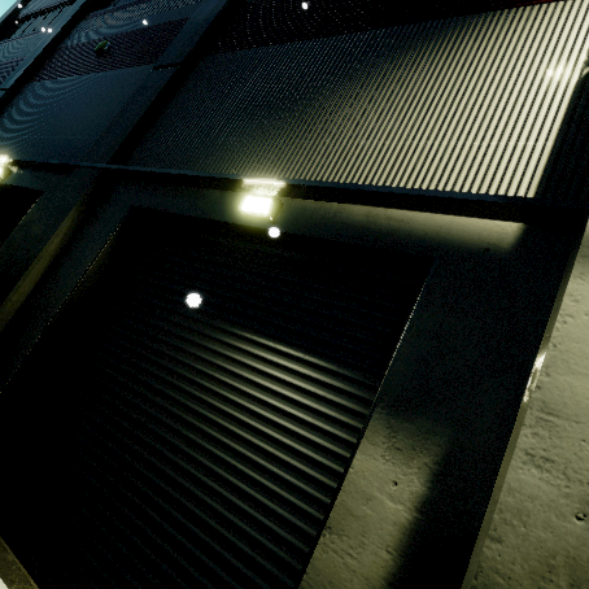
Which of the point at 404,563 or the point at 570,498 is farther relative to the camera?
the point at 404,563

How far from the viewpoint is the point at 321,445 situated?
3724mm

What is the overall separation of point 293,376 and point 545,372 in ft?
7.55

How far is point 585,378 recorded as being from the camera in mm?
2567

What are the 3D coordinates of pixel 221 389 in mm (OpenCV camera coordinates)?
(-788, 1060, 4558)

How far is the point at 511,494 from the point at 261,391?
252 cm

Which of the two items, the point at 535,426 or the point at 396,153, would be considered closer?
the point at 535,426

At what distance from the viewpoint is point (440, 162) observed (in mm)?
4289

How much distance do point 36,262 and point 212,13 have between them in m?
5.88

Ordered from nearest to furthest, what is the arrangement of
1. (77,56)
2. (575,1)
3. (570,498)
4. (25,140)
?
(570,498) < (575,1) < (25,140) < (77,56)

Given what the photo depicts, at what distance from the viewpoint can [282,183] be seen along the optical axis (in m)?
4.88

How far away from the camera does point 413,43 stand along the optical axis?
5.50m

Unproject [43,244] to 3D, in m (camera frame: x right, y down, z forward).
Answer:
(-4.01, -0.78, 6.93)

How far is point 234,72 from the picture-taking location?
24.2ft

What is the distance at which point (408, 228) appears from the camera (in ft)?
13.3

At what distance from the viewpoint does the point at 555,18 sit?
4.55m

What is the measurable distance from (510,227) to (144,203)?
520 cm

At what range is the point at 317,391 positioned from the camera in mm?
4014

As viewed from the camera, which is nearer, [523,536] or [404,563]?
[523,536]

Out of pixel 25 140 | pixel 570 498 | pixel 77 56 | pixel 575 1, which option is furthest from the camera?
pixel 77 56

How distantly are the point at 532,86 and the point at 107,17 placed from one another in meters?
12.9

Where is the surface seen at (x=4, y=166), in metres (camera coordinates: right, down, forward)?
(-6.79, -2.97, 10.27)

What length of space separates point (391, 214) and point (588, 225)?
1732 millimetres
